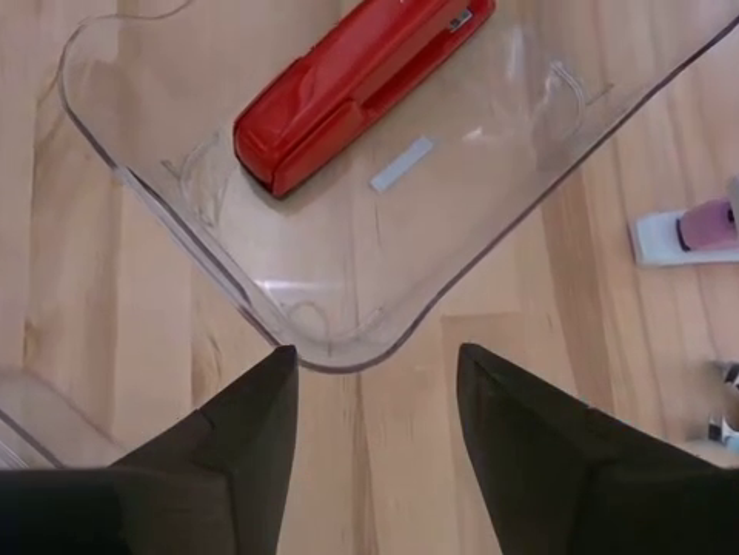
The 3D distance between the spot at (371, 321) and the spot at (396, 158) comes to 9.8 centimetres.
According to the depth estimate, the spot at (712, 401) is 29.0 centimetres from the camera.
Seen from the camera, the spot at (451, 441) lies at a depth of 27.2 centimetres.
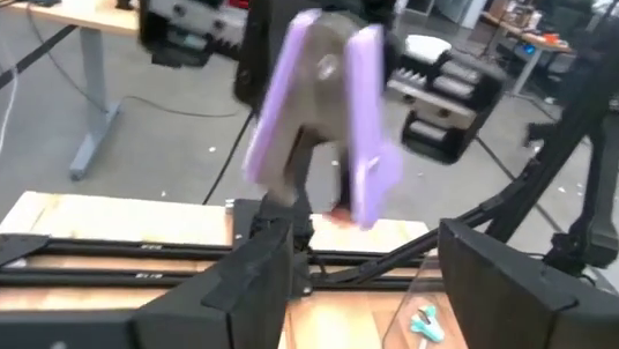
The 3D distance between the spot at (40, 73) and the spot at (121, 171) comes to 117.6 centimetres.
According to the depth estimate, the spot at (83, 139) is 212.3 centimetres from the camera.
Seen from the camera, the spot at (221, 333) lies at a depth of 5.7 centimetres.
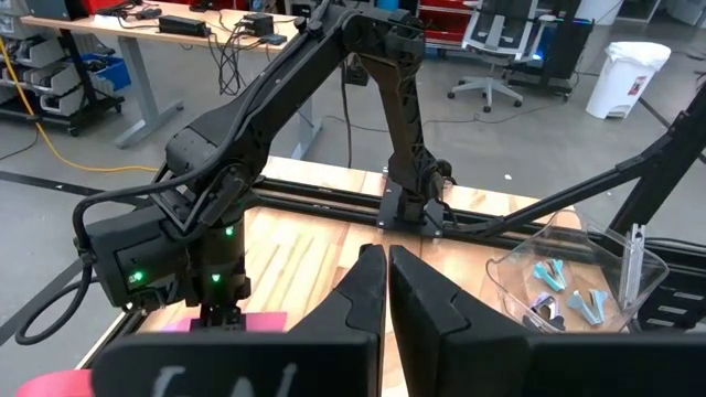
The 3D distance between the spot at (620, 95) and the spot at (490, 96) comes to 109.1 centimetres.
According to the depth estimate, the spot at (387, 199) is 73.7 centimetres from the camera.
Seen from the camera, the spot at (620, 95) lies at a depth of 310.6 centimetres.
